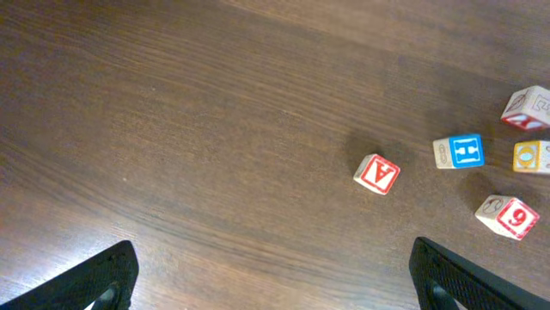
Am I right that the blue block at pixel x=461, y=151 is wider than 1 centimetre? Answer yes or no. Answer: yes
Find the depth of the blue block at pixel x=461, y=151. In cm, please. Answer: 26.7 centimetres
